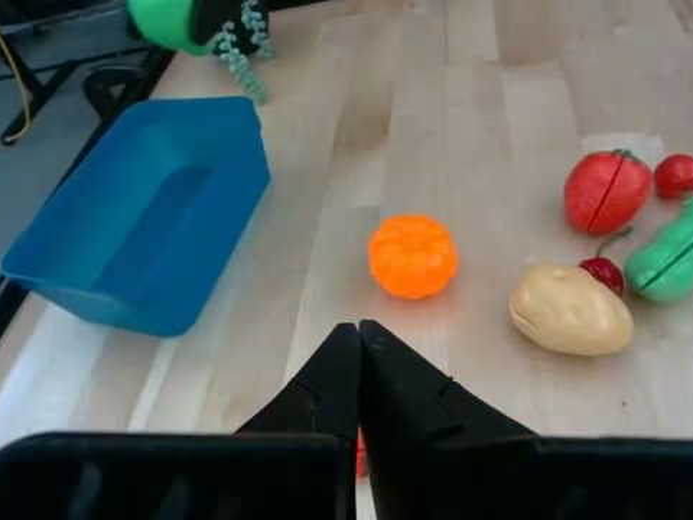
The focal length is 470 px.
1. What is the depth value of the spot at 142,74?
(A) 3.4 in
(B) 6.2 in
(C) 11.3 in
(D) 20.7 in
D
2. Tell me the distance from the viewpoint to the spot at 618,253.
(A) 2.8 in
(B) 21.9 in
(C) 11.1 in
(D) 5.6 in
C
3. Which is closest to the camera between the spot at 100,41 and the spot at 559,97?
(A) the spot at 559,97
(B) the spot at 100,41
A
4. Length of the straight line joining the spot at 579,351 and the spot at 31,227?
(A) 31.8 in
(B) 13.6 in
(C) 20.8 in
B
